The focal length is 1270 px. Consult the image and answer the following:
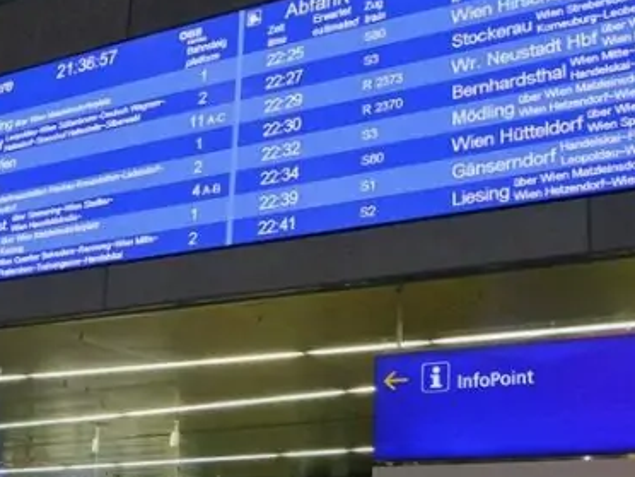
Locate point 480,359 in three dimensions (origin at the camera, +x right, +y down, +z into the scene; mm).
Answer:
(701, 527, 5676)

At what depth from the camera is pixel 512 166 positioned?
5880 millimetres

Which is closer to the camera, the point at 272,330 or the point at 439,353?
the point at 439,353

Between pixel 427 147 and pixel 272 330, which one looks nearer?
pixel 427 147

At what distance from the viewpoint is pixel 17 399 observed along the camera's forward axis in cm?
1047

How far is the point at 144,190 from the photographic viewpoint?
7.01 m

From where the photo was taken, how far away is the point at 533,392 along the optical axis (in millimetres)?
5432

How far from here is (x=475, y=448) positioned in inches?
218

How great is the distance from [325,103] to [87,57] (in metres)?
1.84

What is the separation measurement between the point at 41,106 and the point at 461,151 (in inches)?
113

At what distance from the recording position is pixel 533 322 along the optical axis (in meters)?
7.11

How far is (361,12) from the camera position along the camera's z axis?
6.59 meters

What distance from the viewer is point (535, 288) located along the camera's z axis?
249 inches

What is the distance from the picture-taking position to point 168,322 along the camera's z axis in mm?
7351

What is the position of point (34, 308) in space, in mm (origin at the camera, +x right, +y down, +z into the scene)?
(-1669, 415, 7376)

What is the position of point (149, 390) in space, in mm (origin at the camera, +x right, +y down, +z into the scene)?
(-1307, 1177, 9779)

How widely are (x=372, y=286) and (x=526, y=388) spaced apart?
1172 mm

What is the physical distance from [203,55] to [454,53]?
157 centimetres

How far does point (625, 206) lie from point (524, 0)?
1.13m

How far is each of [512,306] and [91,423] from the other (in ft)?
19.0
